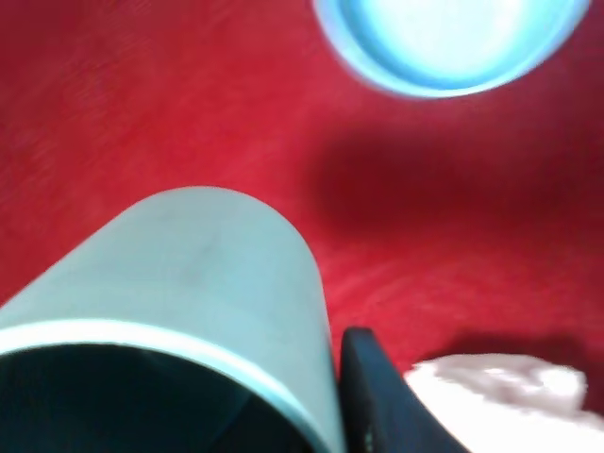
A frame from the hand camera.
Input: How far back from the lens is the point at (x=62, y=157)? Use metres.
Output: Approx. 0.302 meters
Input: How far back from the lens is the point at (x=141, y=159)? Use metres.
Output: Approx. 0.302 meters
Input: How far back from the lens is the point at (x=410, y=39)? Use metres.
Output: Approx. 0.287 meters
Input: How far back from the lens is the point at (x=427, y=395)? Use metres.
Output: Approx. 0.268 meters
